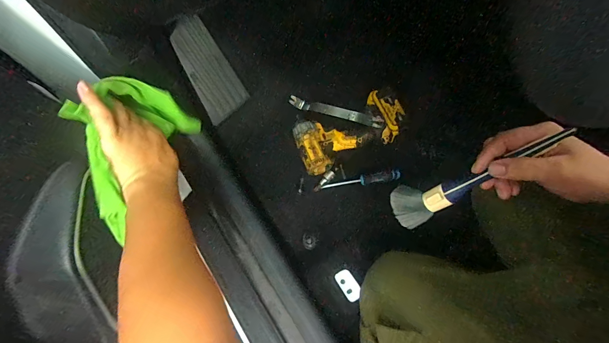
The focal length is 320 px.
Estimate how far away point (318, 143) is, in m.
0.688
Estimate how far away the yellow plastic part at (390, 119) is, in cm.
69.9
